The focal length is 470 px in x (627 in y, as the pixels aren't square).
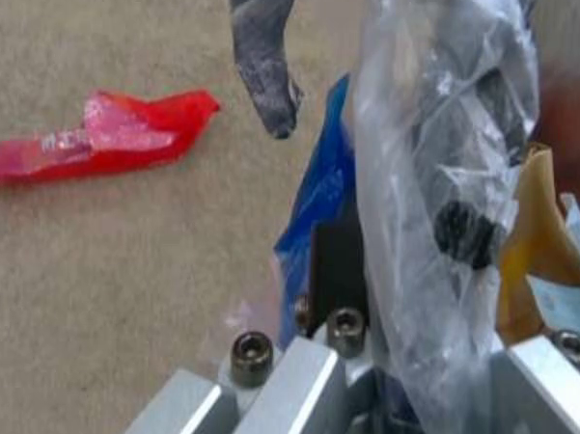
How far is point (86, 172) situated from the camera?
0.471 metres

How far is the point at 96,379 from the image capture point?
42.1cm

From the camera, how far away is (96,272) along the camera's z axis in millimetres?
450

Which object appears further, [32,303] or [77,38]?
[77,38]

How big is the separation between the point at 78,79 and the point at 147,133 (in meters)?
0.102

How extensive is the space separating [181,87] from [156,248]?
15.1 centimetres

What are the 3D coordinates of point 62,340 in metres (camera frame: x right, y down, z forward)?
(-0.194, 0.080, 0.424)

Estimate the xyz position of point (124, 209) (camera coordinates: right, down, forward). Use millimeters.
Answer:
(-160, -5, 477)

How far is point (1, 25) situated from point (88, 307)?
0.254 m

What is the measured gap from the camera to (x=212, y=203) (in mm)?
503

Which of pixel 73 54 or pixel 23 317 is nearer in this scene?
pixel 23 317

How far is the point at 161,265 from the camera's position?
468mm

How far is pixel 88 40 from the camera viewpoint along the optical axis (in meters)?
0.534

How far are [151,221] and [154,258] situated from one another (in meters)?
0.030

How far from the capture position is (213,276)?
0.478 metres

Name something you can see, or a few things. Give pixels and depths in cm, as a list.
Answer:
- red wrapper [83,143]: 47.3 cm

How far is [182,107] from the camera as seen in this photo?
494 mm
